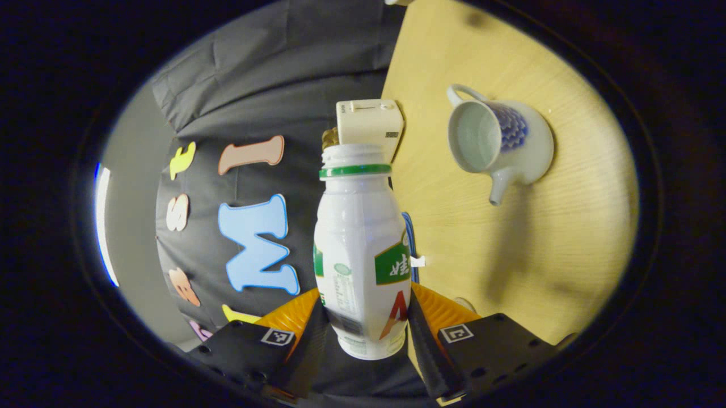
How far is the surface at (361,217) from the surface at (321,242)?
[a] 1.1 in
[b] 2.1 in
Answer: a
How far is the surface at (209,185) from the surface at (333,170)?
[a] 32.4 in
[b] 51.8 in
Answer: a
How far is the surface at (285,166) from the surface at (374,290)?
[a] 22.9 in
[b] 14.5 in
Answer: a
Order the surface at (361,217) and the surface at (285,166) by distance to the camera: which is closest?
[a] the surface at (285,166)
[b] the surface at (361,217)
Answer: b
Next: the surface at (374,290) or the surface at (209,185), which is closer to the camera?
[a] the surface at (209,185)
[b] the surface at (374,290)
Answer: b
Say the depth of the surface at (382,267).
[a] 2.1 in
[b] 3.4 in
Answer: b
